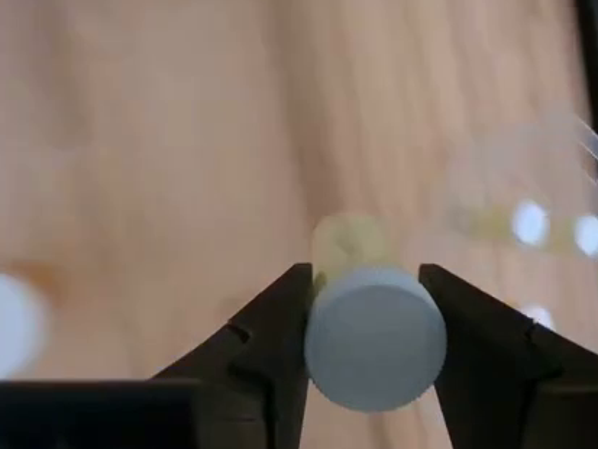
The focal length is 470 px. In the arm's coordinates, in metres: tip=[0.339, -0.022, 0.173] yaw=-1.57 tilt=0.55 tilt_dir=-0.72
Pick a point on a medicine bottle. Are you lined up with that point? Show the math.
Medicine bottle: at (374, 332)
Where the gripper would land: (231, 245)
Error right in the picture ≈ -0.012 m (as if seen from straight overhead; perspective puts the point's pixel right of the landing spot)
Error up in the picture ≈ -0.005 m
Picture right, in the arm's axes = (cos(yaw), sin(yaw)) = (cos(-1.57), sin(-1.57)) = (0.001, -1.000)
Picture up, in the arm's axes = (-sin(yaw), cos(yaw)) = (1.000, 0.001)
Move = error right * picture right + error up * picture up = -0.012 * (0.001, -1.000) + (-0.005) * (1.000, 0.001) = (-0.005, 0.012) m
Goal = tip + move = (0.339, -0.022) + (-0.005, 0.012) = (0.334, -0.010) m
Distance to move = sqrt((-0.005)^2 + 0.012^2) = 0.013 m
Lined up (within 0.02 m)? 0.013 < 0.02, so yes
